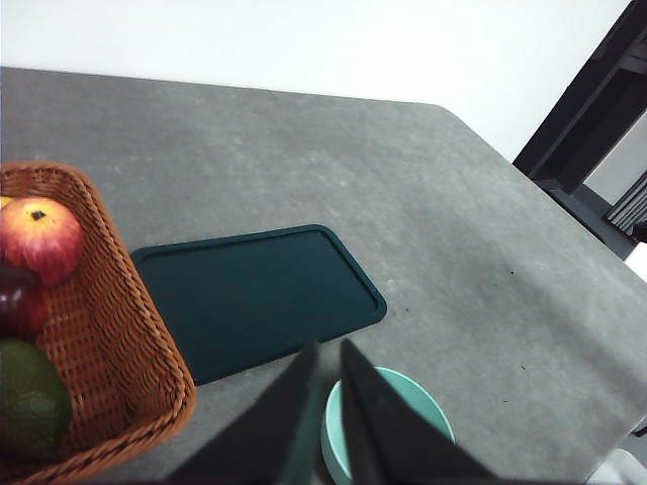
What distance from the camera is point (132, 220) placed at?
51.1 cm

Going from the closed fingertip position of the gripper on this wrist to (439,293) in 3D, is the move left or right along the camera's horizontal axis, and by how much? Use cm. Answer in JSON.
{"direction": "right", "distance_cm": 14.7}

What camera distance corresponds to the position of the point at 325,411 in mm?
382

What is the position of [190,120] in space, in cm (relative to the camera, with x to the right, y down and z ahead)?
(-21.4, -18.6, 70.0)

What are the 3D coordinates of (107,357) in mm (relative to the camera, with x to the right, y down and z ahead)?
(-182, 93, 377)

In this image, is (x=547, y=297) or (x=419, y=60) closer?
(x=547, y=297)

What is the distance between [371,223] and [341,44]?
1.363 feet

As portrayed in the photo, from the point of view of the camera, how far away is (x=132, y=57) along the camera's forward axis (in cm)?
70.5

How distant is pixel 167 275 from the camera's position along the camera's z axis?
47.1 centimetres

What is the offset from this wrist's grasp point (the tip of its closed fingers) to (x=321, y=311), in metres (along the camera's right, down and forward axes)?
(-0.011, 0.048, 0.394)

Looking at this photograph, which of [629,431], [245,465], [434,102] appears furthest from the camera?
[434,102]

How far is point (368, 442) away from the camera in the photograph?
8.1cm

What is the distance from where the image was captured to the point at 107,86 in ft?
2.236

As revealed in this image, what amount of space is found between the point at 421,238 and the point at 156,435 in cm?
50.0

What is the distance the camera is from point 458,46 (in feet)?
3.541

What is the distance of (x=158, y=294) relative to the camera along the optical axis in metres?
0.450

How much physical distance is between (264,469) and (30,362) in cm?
30.3

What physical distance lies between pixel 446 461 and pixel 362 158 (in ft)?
2.571

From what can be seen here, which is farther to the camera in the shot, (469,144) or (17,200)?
(469,144)

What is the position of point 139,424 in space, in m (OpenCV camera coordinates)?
(-0.132, 0.126, 0.318)

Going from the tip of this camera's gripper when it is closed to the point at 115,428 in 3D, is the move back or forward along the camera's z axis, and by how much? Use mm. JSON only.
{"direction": "forward", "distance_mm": 223}

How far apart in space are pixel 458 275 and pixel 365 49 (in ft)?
1.723

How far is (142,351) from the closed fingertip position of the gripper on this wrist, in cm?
28.2

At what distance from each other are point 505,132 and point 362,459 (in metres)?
1.544

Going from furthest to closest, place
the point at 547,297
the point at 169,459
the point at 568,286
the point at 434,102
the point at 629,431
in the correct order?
the point at 434,102 → the point at 568,286 → the point at 547,297 → the point at 629,431 → the point at 169,459

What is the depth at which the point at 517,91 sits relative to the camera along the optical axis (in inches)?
52.71

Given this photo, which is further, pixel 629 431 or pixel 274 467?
pixel 629 431
